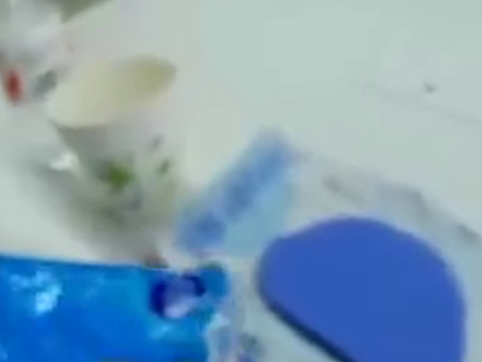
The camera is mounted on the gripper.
To approach the paper cup from the side facing the bottle at pixel (23, 39), do I come in from the right or left, in the camera view?
a) right
b) left
=> b) left
Drawing a vertical line through the paper cup, how many of the bottle at pixel (23, 39) and the paper cup lie strictly to its right in the picture: none or one?
a) one
b) none
=> b) none
Scanning upward from the bottom edge of the image, which of the paper cup or the bottle at pixel (23, 39) do you hit last?
a) the paper cup
b) the bottle
=> b) the bottle
Turn the image upside down: which of the paper cup or the bottle at pixel (23, 39) would now appear higher?
a) the bottle
b) the paper cup
=> b) the paper cup
